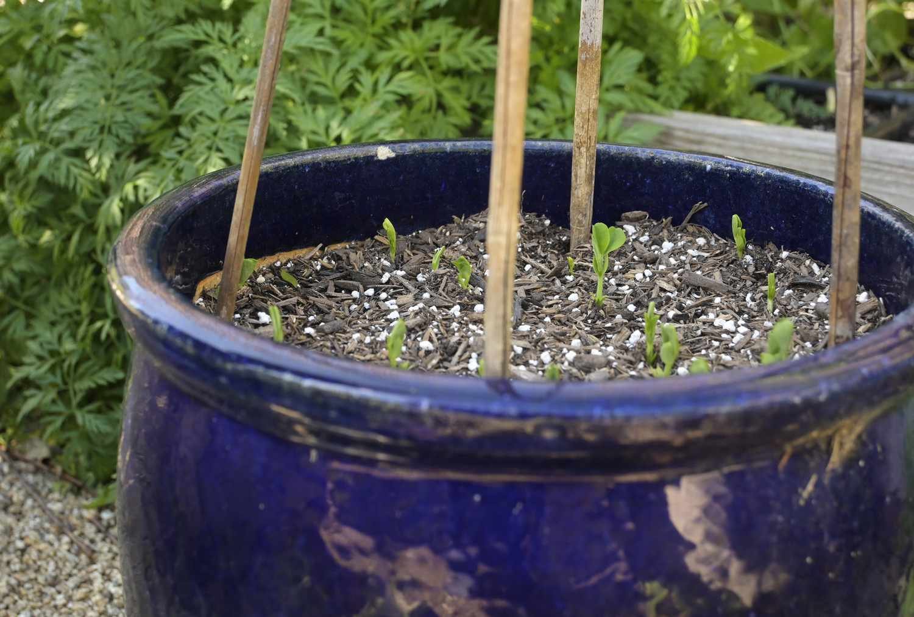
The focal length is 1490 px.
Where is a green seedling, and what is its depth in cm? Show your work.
Location: (602, 253)
Edge pixels: (597, 305), (608, 226)
Apparent span = √((608 - 597)² + (305 - 226)²) = 80 px
Actual span ≈ 4.8 cm
Depth = focal length × actual span / apparent span = 1490 × 4.8 / 80 = 89.4 cm
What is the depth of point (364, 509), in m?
0.685
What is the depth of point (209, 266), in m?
0.894
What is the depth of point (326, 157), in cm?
95.2
